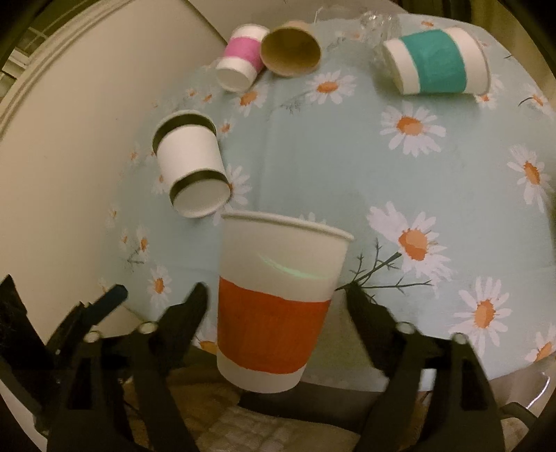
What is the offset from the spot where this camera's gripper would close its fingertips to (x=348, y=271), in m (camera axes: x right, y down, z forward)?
(0.047, -0.010, 0.005)

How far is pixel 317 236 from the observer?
0.087m

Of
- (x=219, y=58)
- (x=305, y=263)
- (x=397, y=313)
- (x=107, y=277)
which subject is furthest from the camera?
(x=219, y=58)

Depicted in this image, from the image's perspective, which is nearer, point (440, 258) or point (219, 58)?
point (440, 258)

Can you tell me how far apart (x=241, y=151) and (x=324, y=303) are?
174 mm

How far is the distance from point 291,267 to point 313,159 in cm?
11.4

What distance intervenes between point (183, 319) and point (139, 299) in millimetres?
217

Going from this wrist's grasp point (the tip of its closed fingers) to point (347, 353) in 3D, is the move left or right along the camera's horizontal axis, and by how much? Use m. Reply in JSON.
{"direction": "right", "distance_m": 0.046}

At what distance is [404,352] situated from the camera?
0.188 feet

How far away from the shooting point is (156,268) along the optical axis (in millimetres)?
227

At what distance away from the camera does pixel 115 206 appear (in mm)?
353

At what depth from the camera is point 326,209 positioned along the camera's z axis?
0.500 feet

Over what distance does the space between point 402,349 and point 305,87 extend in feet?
0.812

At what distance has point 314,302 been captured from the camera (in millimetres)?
91

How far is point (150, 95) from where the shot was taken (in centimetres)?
66.7

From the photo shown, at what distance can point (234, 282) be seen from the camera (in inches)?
3.66

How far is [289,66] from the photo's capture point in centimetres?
20.4

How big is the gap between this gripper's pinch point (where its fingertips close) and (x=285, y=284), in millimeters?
45

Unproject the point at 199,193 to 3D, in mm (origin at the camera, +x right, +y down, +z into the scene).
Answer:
(-63, -32, 169)

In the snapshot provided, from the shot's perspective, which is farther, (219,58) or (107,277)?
(219,58)

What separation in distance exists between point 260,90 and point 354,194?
0.189 m

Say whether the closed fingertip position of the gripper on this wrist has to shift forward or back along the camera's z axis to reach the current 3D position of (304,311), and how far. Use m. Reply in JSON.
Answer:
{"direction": "back", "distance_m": 0.040}

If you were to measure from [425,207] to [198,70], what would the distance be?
510 mm

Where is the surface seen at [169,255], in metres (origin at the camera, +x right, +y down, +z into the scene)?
(-0.121, 0.028, 0.221)

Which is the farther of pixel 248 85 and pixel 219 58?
pixel 219 58

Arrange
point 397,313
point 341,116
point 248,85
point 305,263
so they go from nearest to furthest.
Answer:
point 305,263, point 397,313, point 341,116, point 248,85

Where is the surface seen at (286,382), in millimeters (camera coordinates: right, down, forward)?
(6, 80, 92)
